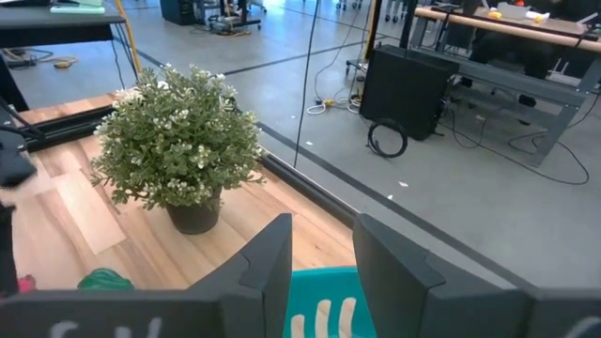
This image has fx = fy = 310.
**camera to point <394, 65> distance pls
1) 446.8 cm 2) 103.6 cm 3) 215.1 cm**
3

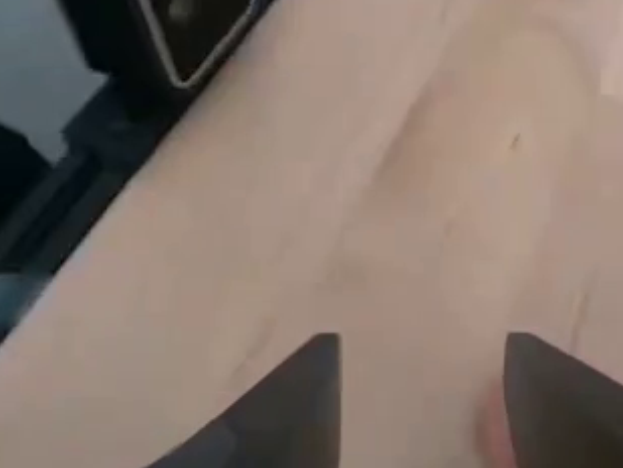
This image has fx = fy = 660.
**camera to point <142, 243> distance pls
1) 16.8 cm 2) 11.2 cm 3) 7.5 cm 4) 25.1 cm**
1

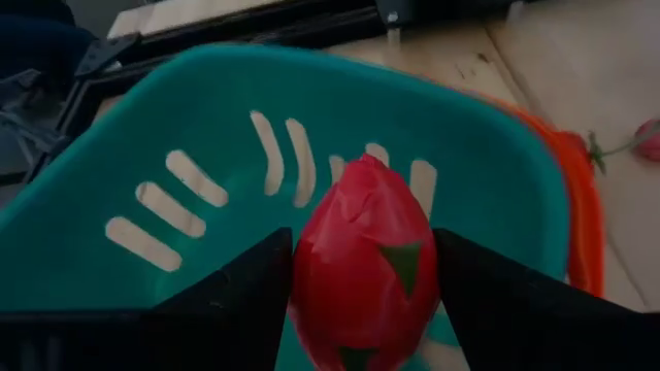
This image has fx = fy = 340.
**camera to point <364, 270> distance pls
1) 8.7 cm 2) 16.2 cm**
1

